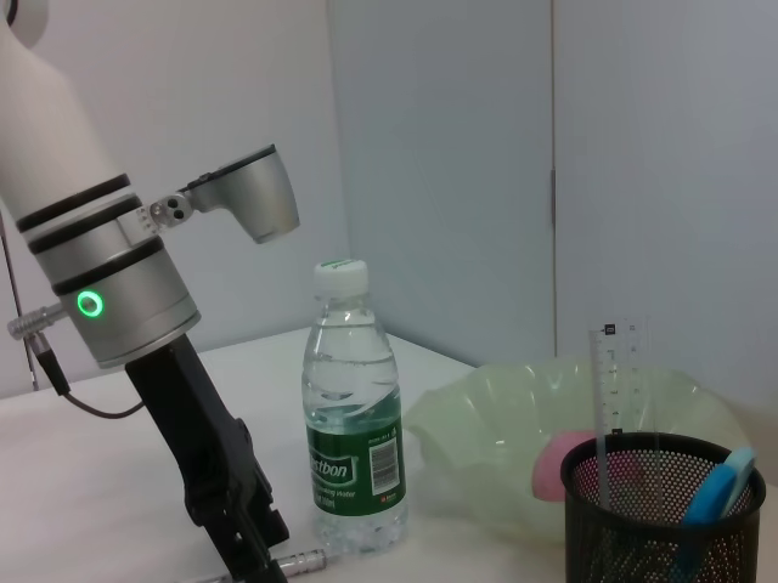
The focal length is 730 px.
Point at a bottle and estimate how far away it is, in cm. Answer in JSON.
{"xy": [349, 367], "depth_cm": 42.4}
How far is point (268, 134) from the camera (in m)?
0.879
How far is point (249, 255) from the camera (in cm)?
89.6
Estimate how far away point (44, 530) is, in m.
0.507
